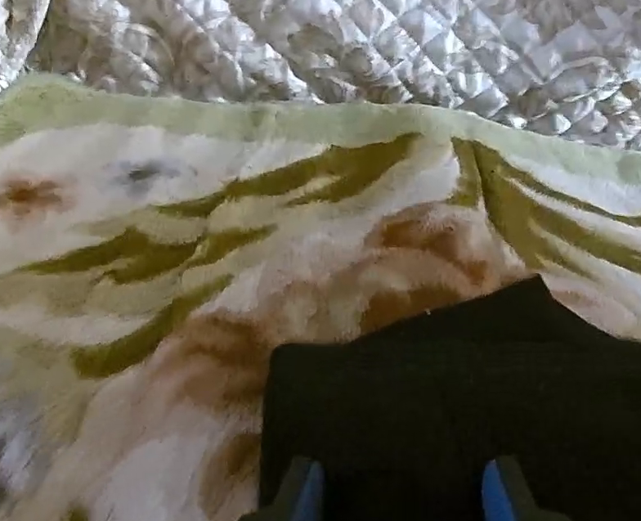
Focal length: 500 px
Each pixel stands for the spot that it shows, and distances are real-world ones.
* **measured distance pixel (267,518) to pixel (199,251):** 0.18 meters
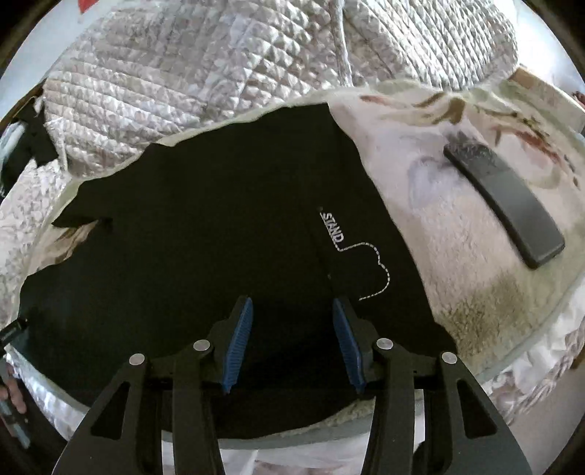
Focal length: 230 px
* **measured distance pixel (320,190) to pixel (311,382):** 0.14 meters
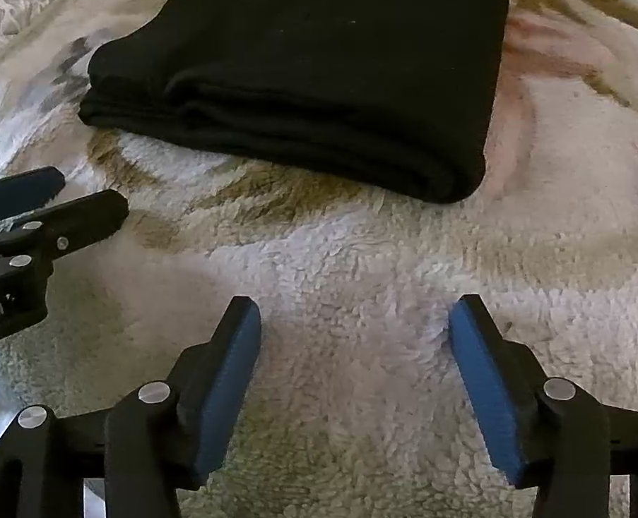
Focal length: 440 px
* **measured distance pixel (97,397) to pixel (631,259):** 0.18 meters
